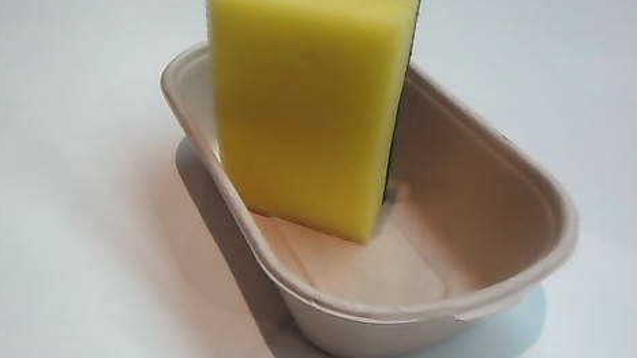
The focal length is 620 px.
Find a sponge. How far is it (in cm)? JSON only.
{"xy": [308, 44], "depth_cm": 21.0}
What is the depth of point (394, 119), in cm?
23.0
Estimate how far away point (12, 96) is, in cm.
36.4
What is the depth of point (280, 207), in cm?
27.0
